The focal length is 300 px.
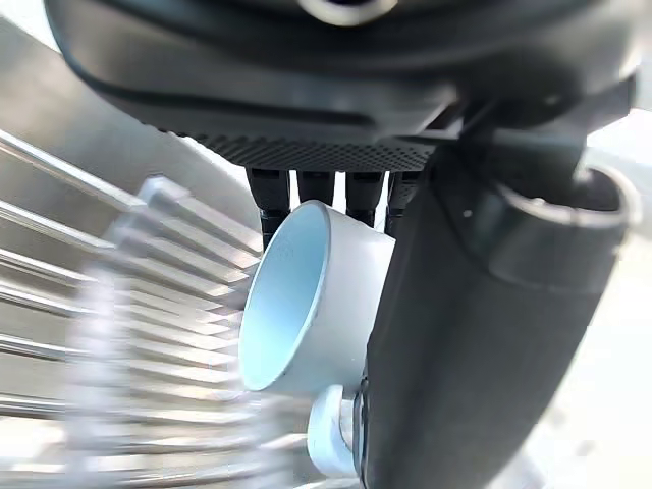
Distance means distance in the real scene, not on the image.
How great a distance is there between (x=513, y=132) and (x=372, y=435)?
0.234ft

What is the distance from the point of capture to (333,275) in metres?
0.097

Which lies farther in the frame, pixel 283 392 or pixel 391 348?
pixel 283 392

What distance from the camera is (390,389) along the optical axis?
6.5cm

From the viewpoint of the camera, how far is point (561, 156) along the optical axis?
46 mm

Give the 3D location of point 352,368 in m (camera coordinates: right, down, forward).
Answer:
(0.004, 0.036, 0.099)

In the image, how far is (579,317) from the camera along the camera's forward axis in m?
0.051

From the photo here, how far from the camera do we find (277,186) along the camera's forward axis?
13.0 centimetres

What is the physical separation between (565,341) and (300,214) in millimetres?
100

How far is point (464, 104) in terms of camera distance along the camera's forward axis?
1.76 inches

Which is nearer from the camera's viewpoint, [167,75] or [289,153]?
[167,75]

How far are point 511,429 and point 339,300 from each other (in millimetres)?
54

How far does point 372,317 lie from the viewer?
0.103m

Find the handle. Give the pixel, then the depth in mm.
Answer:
[331, 444], 91 mm

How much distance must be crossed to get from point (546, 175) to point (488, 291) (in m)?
0.020

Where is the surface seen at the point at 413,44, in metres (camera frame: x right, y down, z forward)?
(0.009, -0.027, 0.038)

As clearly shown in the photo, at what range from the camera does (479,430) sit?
6.1cm

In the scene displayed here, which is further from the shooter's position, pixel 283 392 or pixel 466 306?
pixel 283 392
